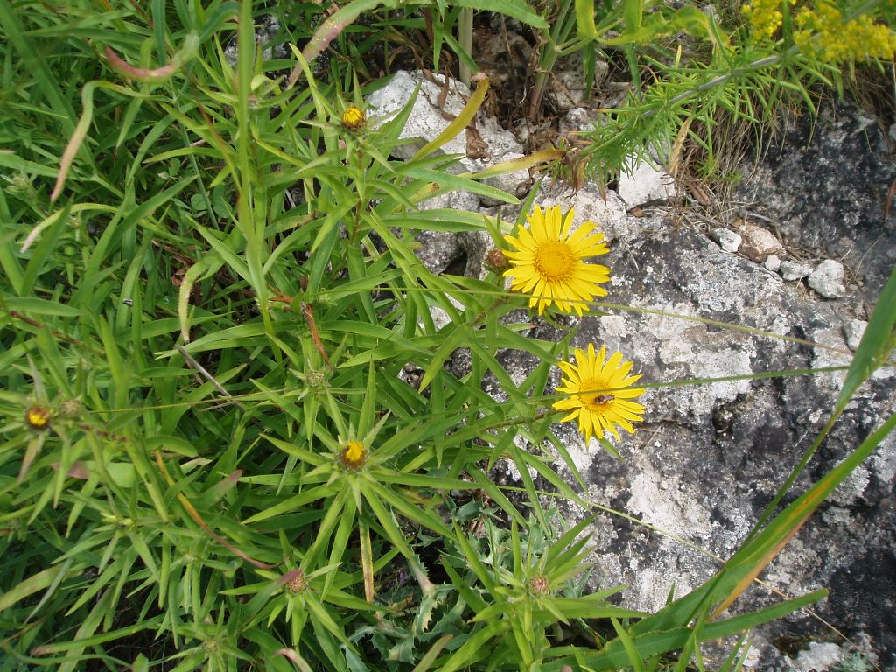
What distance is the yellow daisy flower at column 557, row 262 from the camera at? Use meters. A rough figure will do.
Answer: about 0.26 m
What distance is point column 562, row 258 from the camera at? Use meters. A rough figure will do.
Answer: about 0.26 m
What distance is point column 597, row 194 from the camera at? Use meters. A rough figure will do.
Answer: about 0.36 m
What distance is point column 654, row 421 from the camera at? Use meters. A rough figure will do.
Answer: about 0.33 m
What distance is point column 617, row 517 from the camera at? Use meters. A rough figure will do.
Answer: about 0.33 m
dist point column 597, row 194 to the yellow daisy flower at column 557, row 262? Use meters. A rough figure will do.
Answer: about 0.12 m
